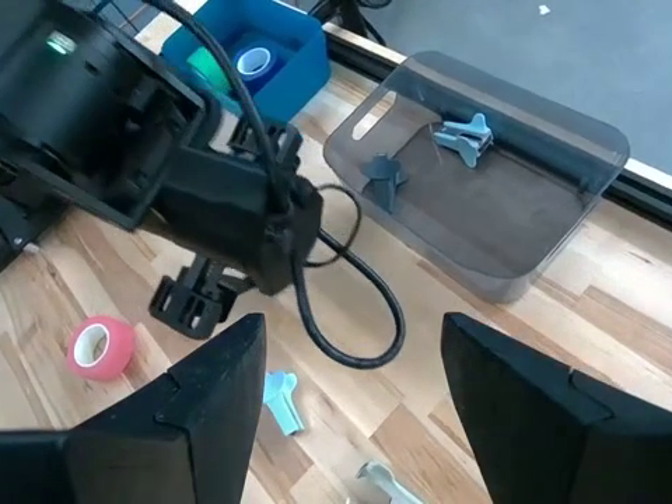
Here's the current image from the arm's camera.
In this picture, how far from the camera is the tape roll at [102, 342]?
1) 47 centimeters
2) 30 centimeters
1)

My hand camera: how far up or down to the tape roll at [102, 342] from my aim?
1) 19 centimeters up
2) 19 centimeters down
2)

Please report the left/right offset of the tape roll at [102, 342] from the gripper.
1) 23 centimeters to the left
2) 23 centimeters to the right
1)

